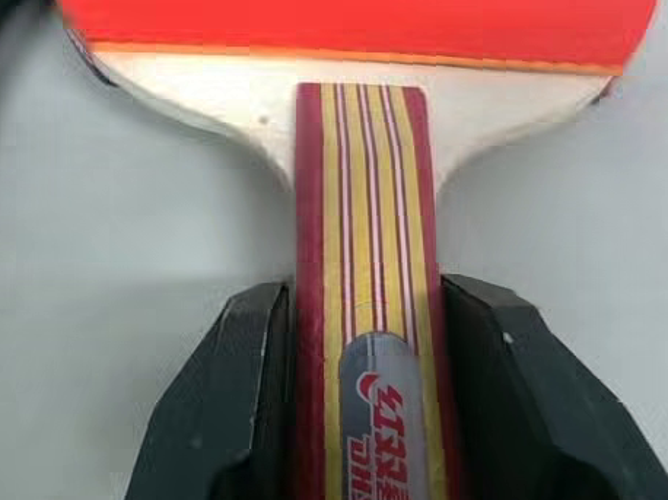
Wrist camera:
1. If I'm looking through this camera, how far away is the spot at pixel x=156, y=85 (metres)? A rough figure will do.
~0.11 m
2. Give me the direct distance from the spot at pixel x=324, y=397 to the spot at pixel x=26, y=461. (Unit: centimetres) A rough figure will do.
~6 cm
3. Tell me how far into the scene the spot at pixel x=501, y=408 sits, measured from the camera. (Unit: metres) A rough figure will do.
~0.07 m
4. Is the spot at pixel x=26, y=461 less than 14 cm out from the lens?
yep
